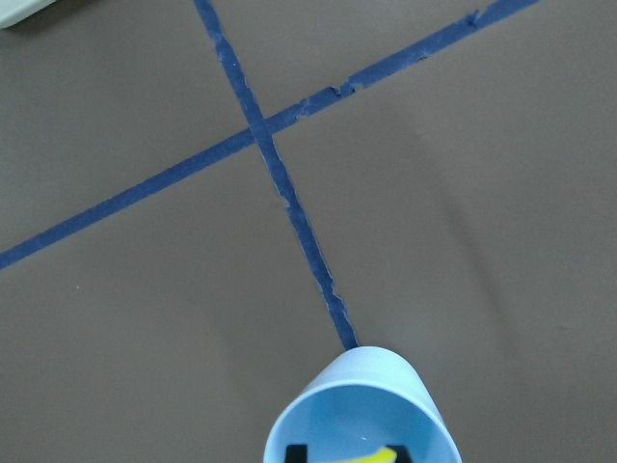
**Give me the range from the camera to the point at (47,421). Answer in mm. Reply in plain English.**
The distance between the lens and the point at (47,421) is 291 mm.

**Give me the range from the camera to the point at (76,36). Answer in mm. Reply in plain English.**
The distance between the lens and the point at (76,36) is 279 mm.

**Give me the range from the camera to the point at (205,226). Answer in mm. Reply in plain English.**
The distance between the lens and the point at (205,226) is 266 mm.

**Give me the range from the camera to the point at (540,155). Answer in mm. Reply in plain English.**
The distance between the lens and the point at (540,155) is 230 mm.

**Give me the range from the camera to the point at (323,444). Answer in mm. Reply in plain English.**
The distance between the lens and the point at (323,444) is 239 mm.

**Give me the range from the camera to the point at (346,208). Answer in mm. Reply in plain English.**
The distance between the lens and the point at (346,208) is 250 mm.

